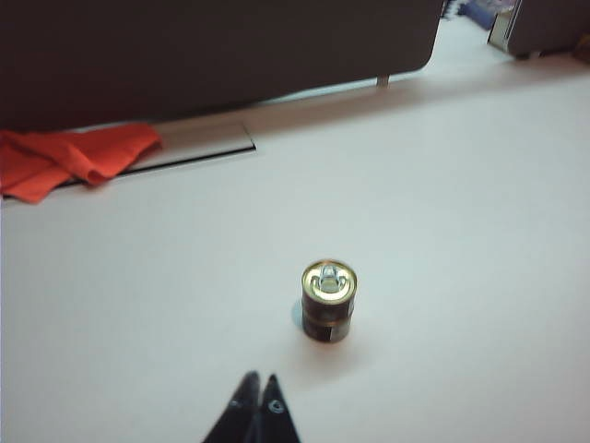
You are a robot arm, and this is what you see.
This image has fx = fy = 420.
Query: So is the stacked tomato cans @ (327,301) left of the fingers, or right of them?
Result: right
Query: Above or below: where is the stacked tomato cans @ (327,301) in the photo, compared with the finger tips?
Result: above
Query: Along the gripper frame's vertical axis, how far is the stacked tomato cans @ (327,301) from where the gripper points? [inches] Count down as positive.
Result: 6.9
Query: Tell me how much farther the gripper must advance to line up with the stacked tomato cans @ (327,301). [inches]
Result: 9.5
